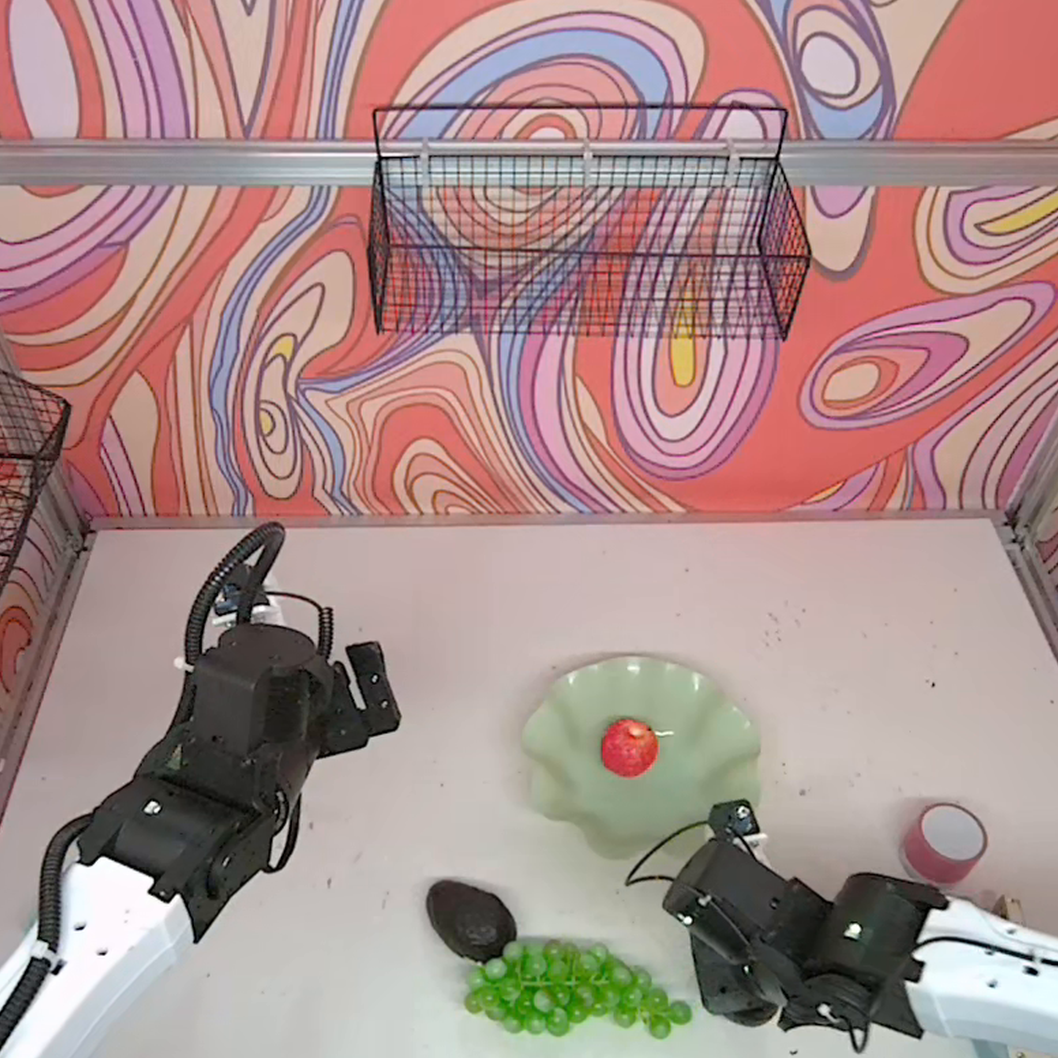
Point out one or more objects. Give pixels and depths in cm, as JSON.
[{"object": "green fake grape bunch", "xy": [539, 987], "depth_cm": 83.7}]
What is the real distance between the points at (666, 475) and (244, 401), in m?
0.51
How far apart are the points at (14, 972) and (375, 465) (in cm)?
82.6
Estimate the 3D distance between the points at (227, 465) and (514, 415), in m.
0.35
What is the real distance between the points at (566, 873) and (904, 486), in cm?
69.5
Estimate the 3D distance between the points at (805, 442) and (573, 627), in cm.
36.9
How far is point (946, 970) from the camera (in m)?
0.54
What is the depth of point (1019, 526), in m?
1.27
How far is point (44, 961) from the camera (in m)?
0.47
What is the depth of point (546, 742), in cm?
98.2
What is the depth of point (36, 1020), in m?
0.45
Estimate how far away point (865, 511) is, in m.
1.29
